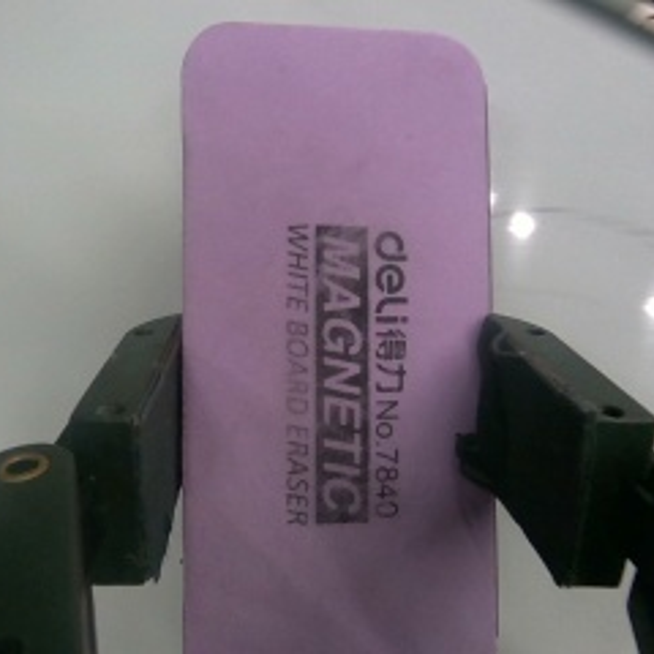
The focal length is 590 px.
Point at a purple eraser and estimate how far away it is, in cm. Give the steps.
Pixel: (341, 557)
Opposite edges: (186, 339), (475, 339)
Apparent size = 475 - 186 = 289 px
Physical size ~ 4.3 cm
Distance = focal length * physical size / apparent size = 590 * 4.3 / 289 = 8.8 cm
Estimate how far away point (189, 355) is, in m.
0.086
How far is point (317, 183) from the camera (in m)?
0.087
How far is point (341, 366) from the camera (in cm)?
8.8
